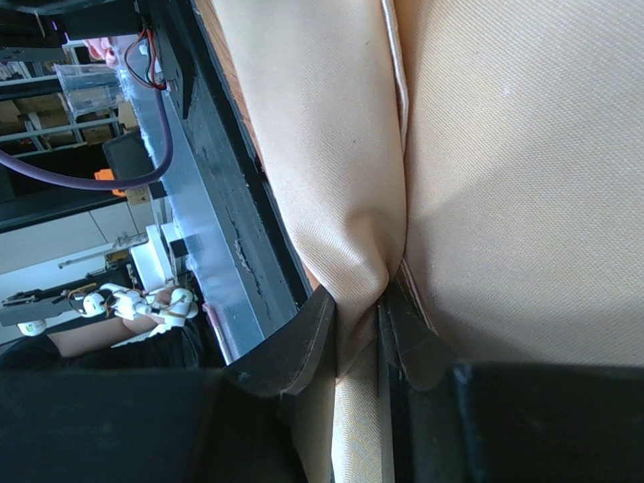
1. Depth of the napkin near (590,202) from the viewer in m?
0.071
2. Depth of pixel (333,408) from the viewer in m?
0.112
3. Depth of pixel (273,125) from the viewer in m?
0.123
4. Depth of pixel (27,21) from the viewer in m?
0.301
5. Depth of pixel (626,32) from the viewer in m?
0.057
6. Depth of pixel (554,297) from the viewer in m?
0.085
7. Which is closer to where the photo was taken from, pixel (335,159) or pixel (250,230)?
pixel (335,159)
